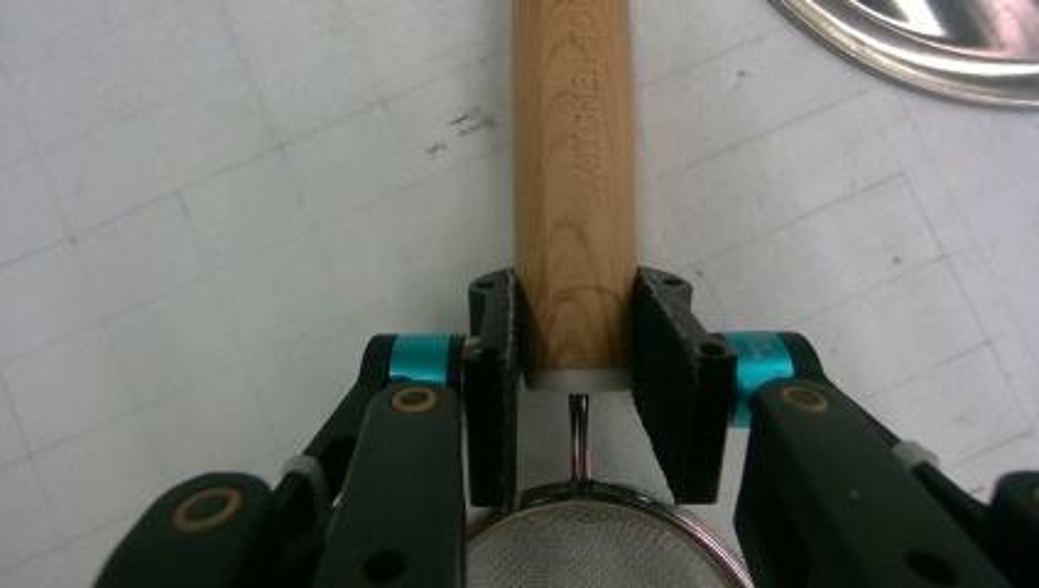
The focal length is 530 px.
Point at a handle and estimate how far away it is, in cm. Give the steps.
Location: (572, 35)
Edges: (514, 196), (632, 194)
Size in the image = sqrt((632 - 514)**2 + (196 - 194)**2) = 118 px
Physical size ~ 1.9 cm
Distance = focal length * physical size / size in the image = 530 * 1.9 / 118 = 8.5 cm
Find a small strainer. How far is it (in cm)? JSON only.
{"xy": [589, 532], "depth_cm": 9.2}
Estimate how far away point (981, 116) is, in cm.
11.2
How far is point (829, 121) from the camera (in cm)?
11.3
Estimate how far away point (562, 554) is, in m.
0.09
